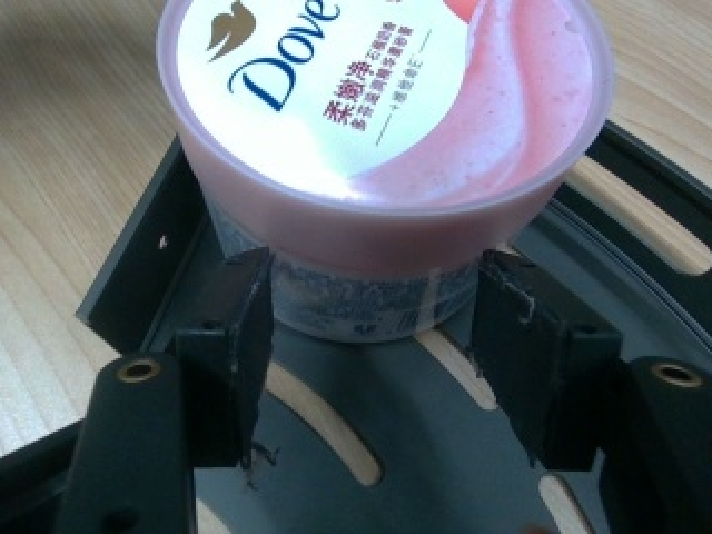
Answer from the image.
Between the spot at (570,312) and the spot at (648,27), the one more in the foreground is the spot at (570,312).
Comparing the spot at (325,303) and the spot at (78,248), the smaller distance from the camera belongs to the spot at (325,303).
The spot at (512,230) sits 9.3cm from the camera.
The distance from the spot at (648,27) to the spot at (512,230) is 19.6cm.
